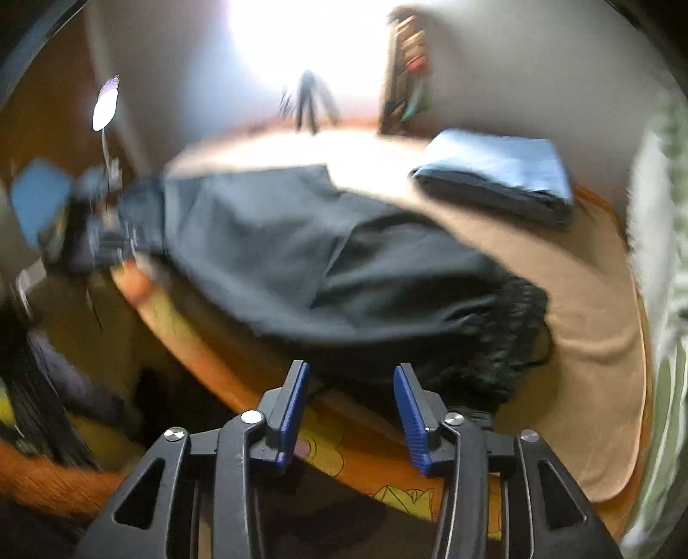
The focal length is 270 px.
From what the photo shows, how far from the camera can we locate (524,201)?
0.286 m

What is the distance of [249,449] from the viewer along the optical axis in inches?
2.53

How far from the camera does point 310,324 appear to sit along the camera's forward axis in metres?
0.209

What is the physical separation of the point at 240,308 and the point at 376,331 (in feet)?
0.414

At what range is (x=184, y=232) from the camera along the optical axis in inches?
13.98

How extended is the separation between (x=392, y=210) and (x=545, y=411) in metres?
0.246

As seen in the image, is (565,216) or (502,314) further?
(565,216)

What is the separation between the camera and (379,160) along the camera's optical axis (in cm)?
42.1

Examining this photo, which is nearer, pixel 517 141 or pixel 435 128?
pixel 517 141

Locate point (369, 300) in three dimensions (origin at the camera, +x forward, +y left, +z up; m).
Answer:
(0.209, -0.018, -0.002)

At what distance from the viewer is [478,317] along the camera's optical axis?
0.176 m

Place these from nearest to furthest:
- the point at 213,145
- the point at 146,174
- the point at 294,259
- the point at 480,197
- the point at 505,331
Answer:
the point at 505,331
the point at 294,259
the point at 480,197
the point at 213,145
the point at 146,174

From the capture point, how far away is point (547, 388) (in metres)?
0.179

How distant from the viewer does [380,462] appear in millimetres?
175

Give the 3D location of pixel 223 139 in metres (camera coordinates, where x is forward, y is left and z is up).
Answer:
(0.670, 0.385, 0.497)

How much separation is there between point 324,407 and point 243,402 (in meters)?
0.073

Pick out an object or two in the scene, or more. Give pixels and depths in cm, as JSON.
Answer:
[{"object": "pants", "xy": [301, 258], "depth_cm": 25.6}, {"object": "gathered elastic waistband", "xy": [516, 327], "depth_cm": 17.2}]

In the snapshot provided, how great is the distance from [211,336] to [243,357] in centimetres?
5.0
